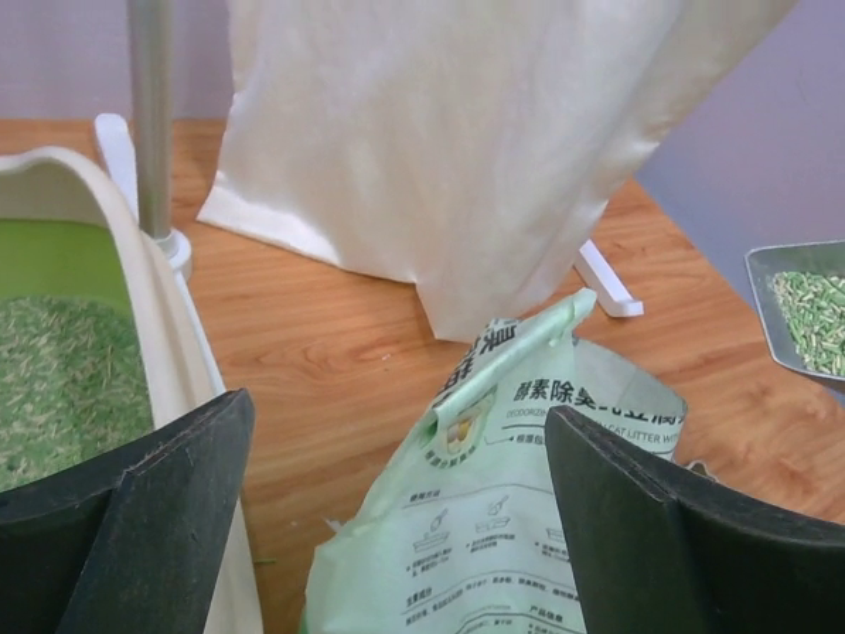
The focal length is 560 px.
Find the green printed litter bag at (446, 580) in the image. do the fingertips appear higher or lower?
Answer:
higher
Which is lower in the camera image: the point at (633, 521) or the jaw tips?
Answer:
the point at (633, 521)
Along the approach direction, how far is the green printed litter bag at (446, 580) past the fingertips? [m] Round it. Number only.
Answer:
0.01
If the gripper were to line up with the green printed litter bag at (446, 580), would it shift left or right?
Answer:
right
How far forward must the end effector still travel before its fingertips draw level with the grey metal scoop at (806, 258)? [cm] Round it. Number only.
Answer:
10
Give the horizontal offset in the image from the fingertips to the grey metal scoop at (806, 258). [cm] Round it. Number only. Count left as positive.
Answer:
-17
